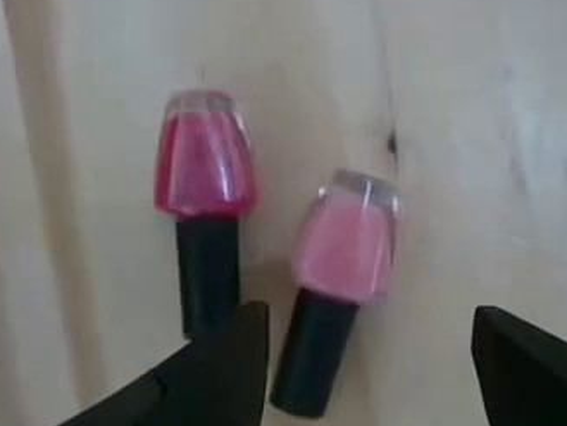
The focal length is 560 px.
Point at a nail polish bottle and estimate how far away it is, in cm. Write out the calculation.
Location: (343, 256)
Opposite edges: (318, 416), (357, 172)
Size in the image = √((357 - 318)² + (416 - 172)²) = 247 px
Physical size ≈ 6.7 cm
Depth = focal length · physical size / size in the image = 560 · 6.7 / 247 = 15.2 cm
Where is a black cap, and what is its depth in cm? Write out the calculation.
Location: (321, 326)
Opposite edges: (293, 414), (328, 297)
Size in the image = √((328 - 293)² + (414 - 297)²) = 122 px
Physical size ≈ 3.2 cm
Depth = focal length · physical size / size in the image = 560 · 3.2 / 122 = 14.7 cm
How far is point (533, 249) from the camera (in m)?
0.154
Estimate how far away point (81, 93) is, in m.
0.162
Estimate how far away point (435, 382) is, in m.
0.160
